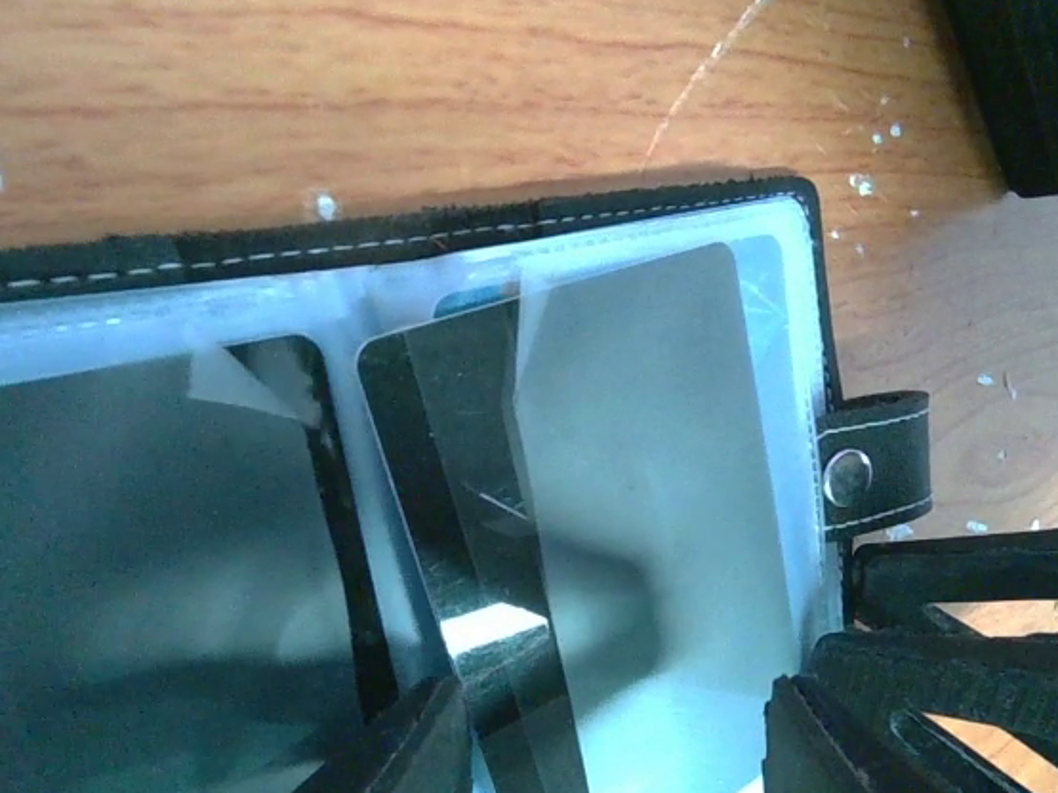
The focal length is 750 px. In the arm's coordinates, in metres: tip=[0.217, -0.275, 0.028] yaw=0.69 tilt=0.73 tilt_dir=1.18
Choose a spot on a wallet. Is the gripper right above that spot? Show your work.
Wallet: at (540, 452)
Going straight down, the gripper lands at: (586, 706)
Gap right in the image ≈ -0.008 m
Gap up in the image ≈ 0.035 m
Image right, in the arm's axes = (cos(yaw), sin(yaw)) = (cos(0.69), sin(0.69)) = (0.771, 0.637)
Image up, in the arm's axes = (-sin(yaw), cos(yaw)) = (-0.637, 0.771)
Move = gap right × image right + gap up × image up = -0.008 × (0.771, 0.637) + 0.035 × (-0.637, 0.771) = (-0.028, 0.022) m
Goal = tip + move = (0.217, -0.275) + (-0.028, 0.022) = (0.189, -0.253) m
Length of the move = √((-0.028)² + 0.022²) = 0.036 m
Lined up (within 0.02 m)? 0.036 ≥ 0.02, so no
